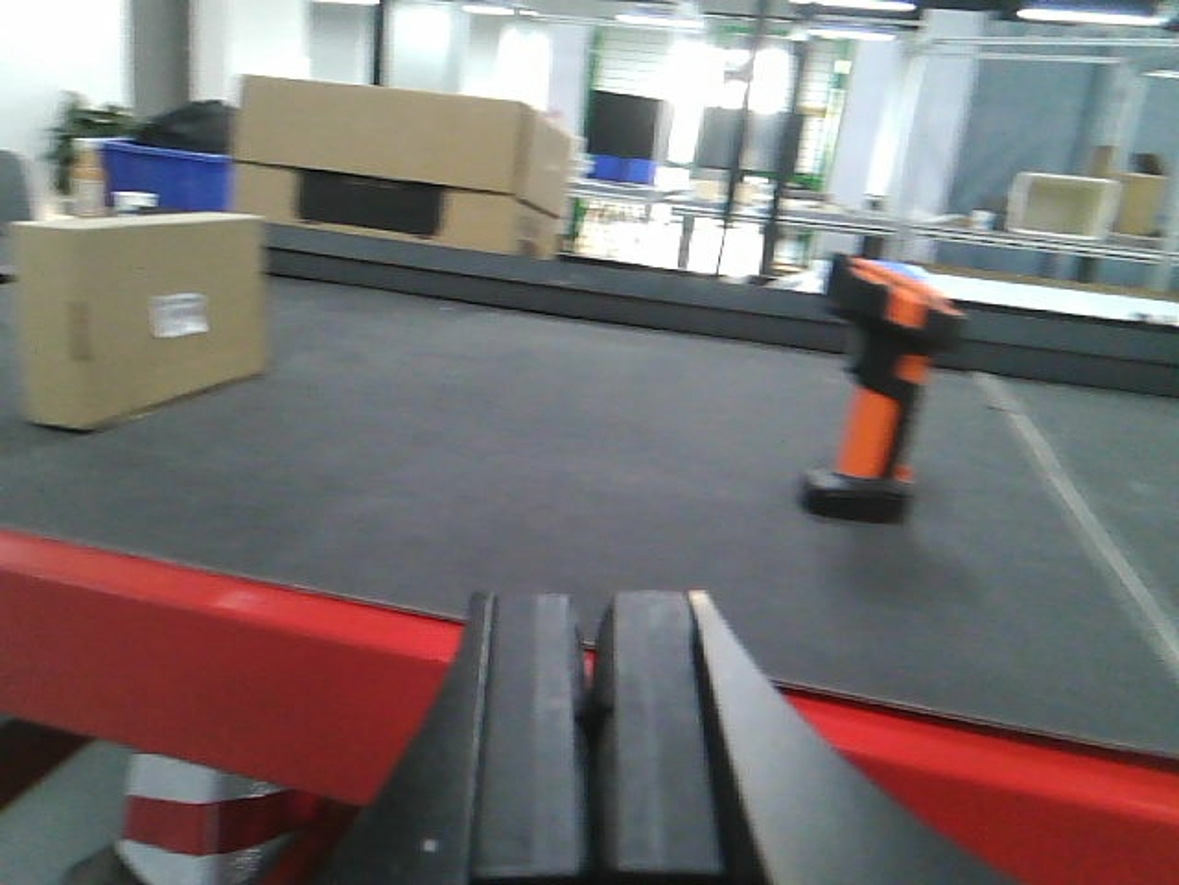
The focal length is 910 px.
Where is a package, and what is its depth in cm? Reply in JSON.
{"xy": [140, 308], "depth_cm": 70.4}
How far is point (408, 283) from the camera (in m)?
1.704
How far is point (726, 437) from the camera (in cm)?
83.7
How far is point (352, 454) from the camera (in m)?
0.689
